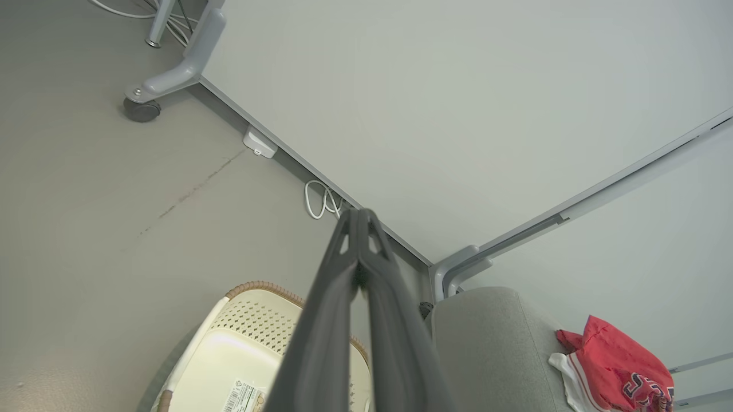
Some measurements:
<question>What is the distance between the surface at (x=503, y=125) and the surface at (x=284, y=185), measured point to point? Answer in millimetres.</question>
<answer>602 millimetres</answer>
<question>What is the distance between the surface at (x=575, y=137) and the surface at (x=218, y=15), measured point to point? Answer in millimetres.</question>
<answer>890 millimetres</answer>
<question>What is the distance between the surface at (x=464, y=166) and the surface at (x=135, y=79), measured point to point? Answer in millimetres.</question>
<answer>856 millimetres</answer>
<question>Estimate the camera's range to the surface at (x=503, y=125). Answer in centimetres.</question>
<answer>68.1 centimetres</answer>
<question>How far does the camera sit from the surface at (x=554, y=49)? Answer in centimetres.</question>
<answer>57.4 centimetres</answer>
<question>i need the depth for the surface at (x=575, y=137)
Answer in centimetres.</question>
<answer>67.4 centimetres</answer>
